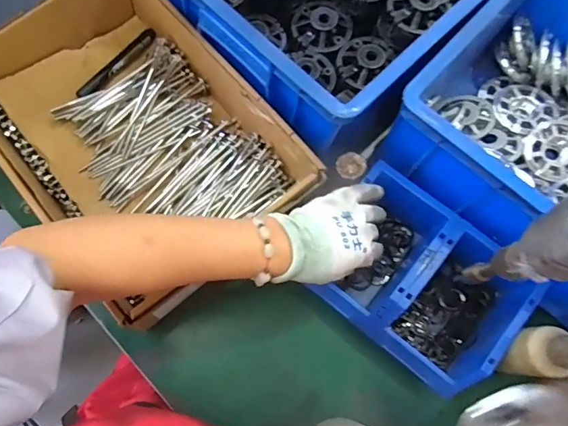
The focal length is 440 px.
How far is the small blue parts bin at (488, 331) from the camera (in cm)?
47.4
